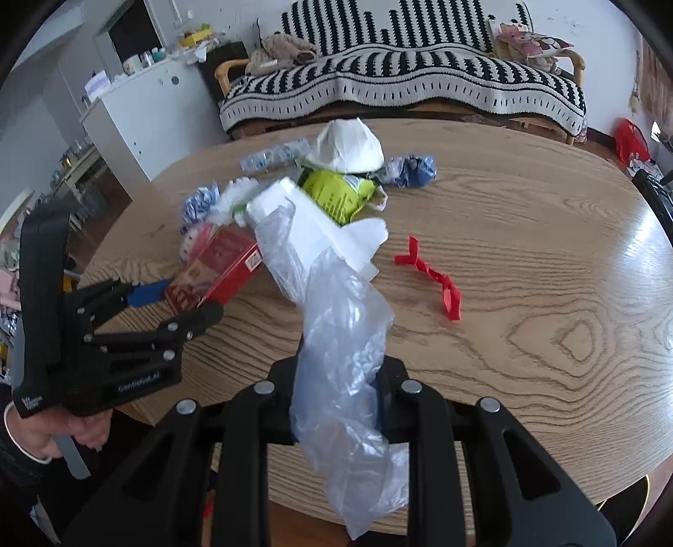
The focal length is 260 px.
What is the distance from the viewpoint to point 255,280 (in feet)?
0.824

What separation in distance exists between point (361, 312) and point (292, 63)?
51.92 inches

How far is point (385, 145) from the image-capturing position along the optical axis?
0.349 m

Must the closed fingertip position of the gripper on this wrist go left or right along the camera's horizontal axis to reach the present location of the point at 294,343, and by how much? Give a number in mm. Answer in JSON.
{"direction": "left", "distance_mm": 36}

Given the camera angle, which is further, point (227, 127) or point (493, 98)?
point (227, 127)

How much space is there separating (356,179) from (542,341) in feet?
0.756

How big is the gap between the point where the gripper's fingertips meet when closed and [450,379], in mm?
92

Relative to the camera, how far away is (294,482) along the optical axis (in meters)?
0.138

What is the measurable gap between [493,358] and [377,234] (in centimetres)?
13.8

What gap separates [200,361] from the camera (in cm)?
21.0

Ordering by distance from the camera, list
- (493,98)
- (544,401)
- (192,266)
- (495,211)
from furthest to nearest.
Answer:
(493,98) > (495,211) > (192,266) > (544,401)

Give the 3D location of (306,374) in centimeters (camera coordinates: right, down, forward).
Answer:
(-1.1, 3.5, 8.6)

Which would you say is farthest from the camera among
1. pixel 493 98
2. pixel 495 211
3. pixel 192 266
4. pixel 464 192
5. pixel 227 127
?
pixel 227 127

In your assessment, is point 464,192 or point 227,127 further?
point 227,127

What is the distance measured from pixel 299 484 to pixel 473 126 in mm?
531

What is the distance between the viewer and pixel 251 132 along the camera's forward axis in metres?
1.108

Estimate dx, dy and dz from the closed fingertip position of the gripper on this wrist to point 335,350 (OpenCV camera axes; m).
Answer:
(-0.002, -0.009, -0.037)

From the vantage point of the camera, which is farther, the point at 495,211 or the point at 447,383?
the point at 495,211

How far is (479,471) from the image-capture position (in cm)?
5.0

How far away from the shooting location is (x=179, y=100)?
1.095 meters

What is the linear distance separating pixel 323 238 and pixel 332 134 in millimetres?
132

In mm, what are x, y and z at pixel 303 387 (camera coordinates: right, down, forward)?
(-12, 38, 82)

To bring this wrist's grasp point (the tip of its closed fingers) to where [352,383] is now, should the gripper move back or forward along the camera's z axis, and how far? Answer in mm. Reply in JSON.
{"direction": "back", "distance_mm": 45}

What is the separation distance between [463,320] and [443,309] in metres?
0.019

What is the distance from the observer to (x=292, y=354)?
0.651 feet

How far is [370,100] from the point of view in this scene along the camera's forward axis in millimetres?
829

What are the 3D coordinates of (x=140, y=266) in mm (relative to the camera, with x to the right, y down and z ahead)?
(-315, -15, 327)
